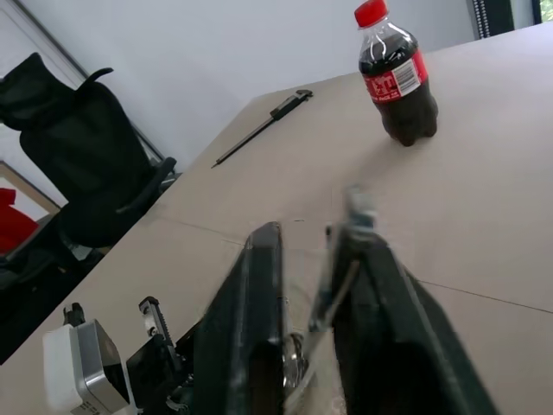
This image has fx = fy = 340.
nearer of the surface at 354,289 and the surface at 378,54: surface at 354,289
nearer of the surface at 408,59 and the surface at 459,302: surface at 459,302
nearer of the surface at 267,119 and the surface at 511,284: surface at 511,284
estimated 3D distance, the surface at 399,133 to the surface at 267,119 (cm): 35.6
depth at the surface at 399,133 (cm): 37.3
